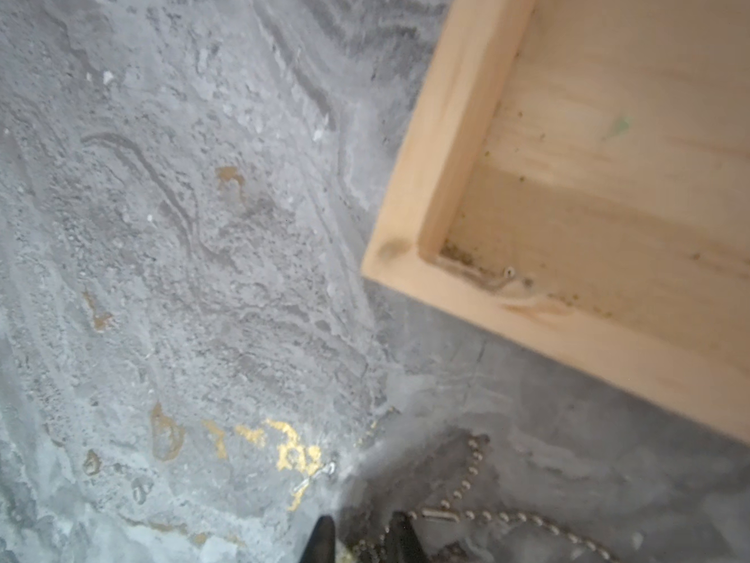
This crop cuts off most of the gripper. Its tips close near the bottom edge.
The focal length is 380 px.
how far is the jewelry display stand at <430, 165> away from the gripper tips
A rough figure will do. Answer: 0.08 meters
